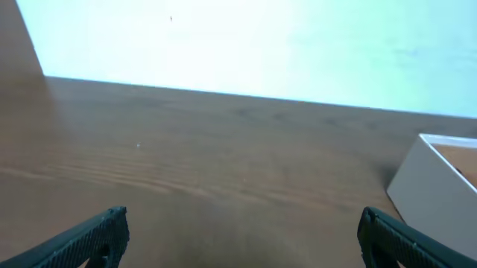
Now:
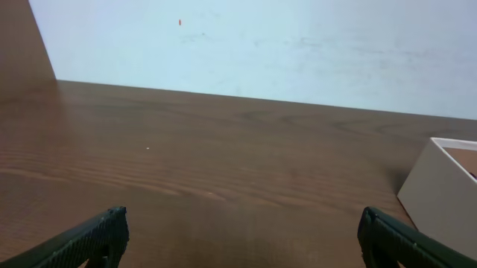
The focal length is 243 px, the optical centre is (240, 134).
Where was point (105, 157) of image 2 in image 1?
[94, 154]
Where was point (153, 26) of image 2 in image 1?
[144, 21]
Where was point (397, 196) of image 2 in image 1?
[387, 192]
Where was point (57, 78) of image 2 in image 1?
[45, 74]
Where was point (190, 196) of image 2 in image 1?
[181, 193]
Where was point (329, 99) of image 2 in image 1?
[321, 96]
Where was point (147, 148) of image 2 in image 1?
[138, 145]
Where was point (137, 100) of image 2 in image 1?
[128, 97]
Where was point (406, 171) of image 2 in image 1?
[395, 167]
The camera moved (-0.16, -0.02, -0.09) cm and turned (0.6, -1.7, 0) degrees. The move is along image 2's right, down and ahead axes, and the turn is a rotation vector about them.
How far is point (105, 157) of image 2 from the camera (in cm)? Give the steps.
In image 1: (94, 154)
Lens distortion: small
Corrected for the turn = (94, 154) rotated by (-0.6, 1.7, 0) degrees = (104, 156)
Parallax in x = 104 - 105 = -1 px, too small to triangulate
Depth ≈ 38.1 cm
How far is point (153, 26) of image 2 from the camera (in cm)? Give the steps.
In image 1: (144, 21)
Lens distortion: small
Corrected for the turn = (144, 21) rotated by (-0.6, 1.7, 0) degrees = (153, 25)
Parallax in y = 25 - 26 = -1 px, too small to triangulate
Depth ≈ 54.4 cm
